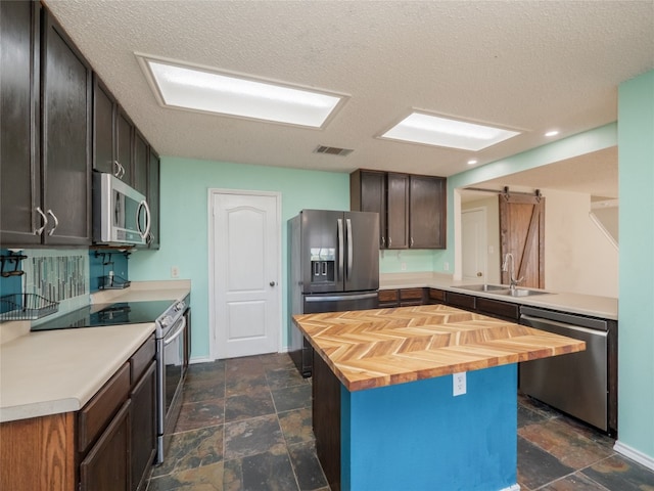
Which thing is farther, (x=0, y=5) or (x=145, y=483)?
(x=145, y=483)

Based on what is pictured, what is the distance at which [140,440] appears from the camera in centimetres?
150

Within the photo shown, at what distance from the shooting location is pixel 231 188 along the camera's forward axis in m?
3.52

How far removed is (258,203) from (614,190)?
5504 mm

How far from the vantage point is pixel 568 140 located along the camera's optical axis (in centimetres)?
268

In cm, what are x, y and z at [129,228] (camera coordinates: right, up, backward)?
(-135, 12, -197)

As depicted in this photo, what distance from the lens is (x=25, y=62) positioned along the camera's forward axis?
1120mm

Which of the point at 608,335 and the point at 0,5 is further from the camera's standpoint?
the point at 608,335

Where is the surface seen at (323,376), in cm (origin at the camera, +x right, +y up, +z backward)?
(-2, -75, -166)

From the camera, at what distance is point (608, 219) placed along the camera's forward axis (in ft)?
17.0

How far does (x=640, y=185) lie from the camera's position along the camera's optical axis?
5.85 feet

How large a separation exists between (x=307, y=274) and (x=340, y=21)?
2221mm

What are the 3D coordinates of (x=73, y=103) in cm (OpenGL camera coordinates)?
(-127, 71, -145)

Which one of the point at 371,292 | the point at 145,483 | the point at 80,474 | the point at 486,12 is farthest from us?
the point at 371,292

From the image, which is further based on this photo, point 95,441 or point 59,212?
point 59,212

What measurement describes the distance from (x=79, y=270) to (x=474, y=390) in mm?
2773

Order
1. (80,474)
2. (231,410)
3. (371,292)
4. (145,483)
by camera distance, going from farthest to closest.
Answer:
(371,292) → (231,410) → (145,483) → (80,474)

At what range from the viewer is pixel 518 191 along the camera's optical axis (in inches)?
166

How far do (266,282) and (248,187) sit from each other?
121 centimetres

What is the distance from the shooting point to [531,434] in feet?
6.79

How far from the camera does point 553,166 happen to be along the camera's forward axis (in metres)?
2.98

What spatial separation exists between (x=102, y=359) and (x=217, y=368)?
2258mm

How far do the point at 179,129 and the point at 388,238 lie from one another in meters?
2.67
